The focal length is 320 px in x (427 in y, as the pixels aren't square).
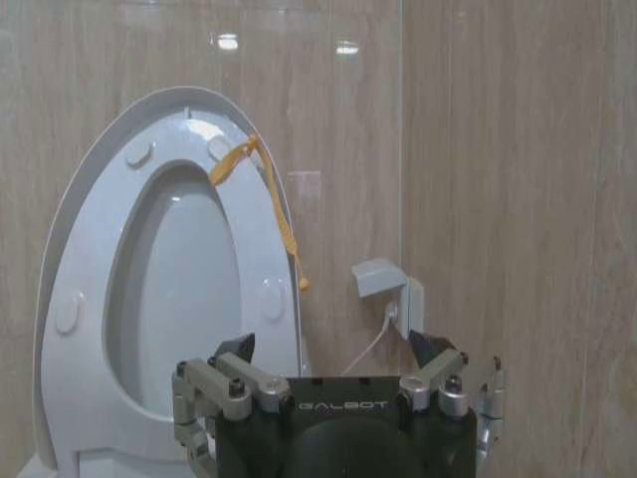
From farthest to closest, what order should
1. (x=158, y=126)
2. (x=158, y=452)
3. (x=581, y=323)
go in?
(x=158, y=126), (x=158, y=452), (x=581, y=323)

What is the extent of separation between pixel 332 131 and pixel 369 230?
217 millimetres

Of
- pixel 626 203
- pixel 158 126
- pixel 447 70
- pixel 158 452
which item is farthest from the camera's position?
pixel 447 70

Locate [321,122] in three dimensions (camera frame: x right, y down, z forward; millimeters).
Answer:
(2, -226, 833)

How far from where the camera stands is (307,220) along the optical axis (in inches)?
32.95

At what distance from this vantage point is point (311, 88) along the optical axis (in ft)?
2.71

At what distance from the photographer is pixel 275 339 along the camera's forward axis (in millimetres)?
478

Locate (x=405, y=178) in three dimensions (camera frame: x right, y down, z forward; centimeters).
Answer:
(22.1, -11.7, 83.6)

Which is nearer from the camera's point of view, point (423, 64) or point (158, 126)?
point (158, 126)

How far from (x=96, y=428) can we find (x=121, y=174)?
29.5cm

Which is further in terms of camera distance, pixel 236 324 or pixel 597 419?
pixel 236 324

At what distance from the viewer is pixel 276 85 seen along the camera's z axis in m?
0.81

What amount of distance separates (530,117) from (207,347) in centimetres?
54.6

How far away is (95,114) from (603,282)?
3.183 ft

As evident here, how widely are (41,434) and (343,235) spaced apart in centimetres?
64.7

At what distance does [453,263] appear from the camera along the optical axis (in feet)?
1.97

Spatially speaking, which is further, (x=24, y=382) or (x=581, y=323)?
(x=24, y=382)

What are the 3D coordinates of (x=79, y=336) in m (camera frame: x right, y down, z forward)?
(-0.353, 0.108, 0.459)

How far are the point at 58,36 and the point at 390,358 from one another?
1.00 m

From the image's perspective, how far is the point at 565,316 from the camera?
35.6cm

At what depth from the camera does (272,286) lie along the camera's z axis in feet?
1.61

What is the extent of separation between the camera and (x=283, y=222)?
0.51 metres

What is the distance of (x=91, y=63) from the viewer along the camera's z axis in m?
0.75
